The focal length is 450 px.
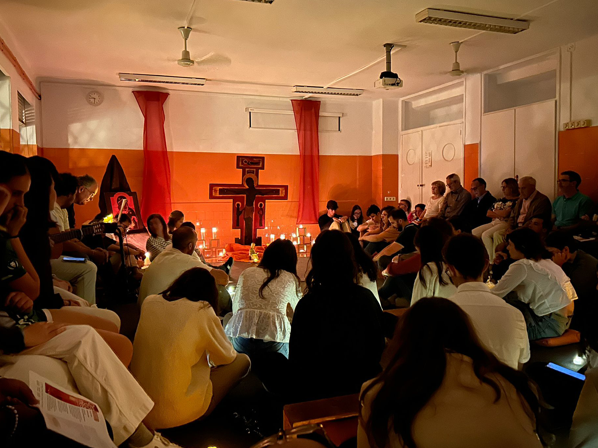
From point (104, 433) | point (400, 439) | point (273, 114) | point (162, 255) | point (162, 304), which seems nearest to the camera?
point (400, 439)

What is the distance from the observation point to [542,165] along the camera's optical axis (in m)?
6.18

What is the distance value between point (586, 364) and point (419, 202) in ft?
18.9

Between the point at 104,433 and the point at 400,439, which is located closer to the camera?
the point at 400,439

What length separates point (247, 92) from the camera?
8188 millimetres

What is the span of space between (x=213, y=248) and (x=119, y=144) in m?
2.46

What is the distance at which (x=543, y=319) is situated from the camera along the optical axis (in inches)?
135

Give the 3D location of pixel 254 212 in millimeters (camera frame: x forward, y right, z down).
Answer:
(8672, -858, -229)

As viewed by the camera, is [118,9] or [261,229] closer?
[118,9]

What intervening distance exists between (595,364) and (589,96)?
459 centimetres

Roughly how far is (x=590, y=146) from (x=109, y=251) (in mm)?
5807

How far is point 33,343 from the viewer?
168 centimetres

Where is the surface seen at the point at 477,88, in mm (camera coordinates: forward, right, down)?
(7057, 2816, -2144)

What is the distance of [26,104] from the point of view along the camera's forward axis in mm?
6485

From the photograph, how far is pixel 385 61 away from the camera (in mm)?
6218

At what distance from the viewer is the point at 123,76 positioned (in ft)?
21.6

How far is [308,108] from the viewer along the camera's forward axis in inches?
341

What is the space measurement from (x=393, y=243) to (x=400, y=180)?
4.73 metres

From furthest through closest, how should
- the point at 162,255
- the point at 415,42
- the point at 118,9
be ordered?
the point at 415,42
the point at 118,9
the point at 162,255

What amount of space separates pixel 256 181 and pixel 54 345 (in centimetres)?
707

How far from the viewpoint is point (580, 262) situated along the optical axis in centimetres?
365

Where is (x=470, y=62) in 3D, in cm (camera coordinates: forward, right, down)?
(639, 246, -231)

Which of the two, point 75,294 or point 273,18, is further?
point 273,18
